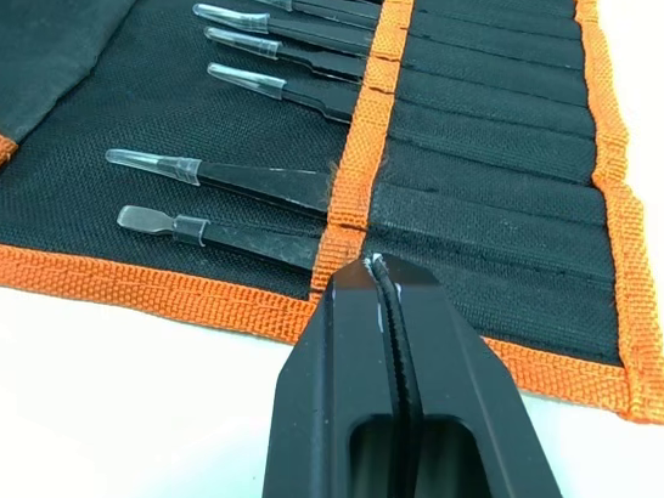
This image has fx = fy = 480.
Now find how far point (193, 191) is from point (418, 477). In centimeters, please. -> 8.1
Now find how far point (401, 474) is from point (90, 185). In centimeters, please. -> 9.5
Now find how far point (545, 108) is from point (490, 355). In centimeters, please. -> 9.4
